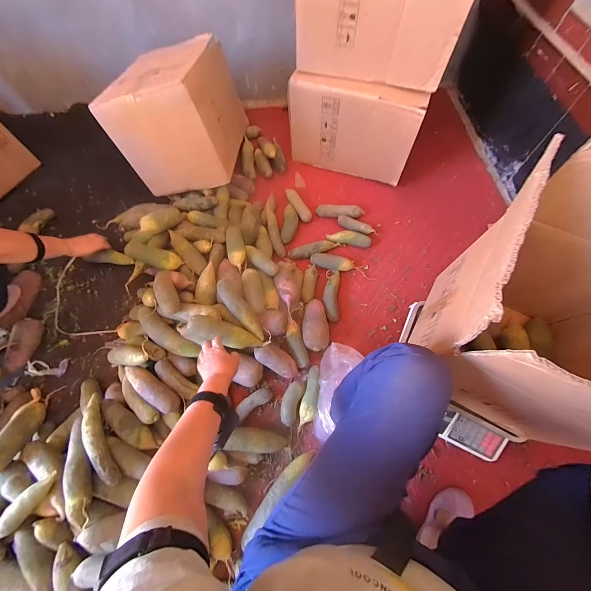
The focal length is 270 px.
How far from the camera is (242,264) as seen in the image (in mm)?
847

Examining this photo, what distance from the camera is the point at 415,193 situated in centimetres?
108.8

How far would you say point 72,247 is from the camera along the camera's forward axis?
0.864 m

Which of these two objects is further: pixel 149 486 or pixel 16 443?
pixel 16 443

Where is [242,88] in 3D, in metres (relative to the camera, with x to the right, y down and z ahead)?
(-0.256, -0.997, 1.290)

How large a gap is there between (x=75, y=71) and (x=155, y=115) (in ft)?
2.560

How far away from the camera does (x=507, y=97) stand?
993mm

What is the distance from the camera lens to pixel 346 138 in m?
1.004

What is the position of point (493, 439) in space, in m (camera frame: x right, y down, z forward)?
(0.501, 0.364, 0.677)

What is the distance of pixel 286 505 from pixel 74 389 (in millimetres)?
754

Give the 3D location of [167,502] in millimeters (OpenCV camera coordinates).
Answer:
(-132, 213, 275)

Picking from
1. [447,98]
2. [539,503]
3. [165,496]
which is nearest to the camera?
[165,496]

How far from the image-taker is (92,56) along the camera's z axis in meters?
1.123

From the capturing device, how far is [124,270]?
100.2 centimetres

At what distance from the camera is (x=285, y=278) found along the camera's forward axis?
83.7 cm

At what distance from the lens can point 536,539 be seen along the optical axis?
41.9cm

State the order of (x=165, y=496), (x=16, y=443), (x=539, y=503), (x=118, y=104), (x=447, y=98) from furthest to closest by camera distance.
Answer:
(x=447, y=98)
(x=118, y=104)
(x=16, y=443)
(x=539, y=503)
(x=165, y=496)

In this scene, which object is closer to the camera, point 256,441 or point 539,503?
point 539,503

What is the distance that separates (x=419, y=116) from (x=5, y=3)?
1545mm

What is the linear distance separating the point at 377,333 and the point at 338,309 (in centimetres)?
14.5

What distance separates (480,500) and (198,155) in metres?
1.263

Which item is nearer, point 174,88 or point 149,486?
point 149,486

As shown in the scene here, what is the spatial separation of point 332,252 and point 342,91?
0.518 metres
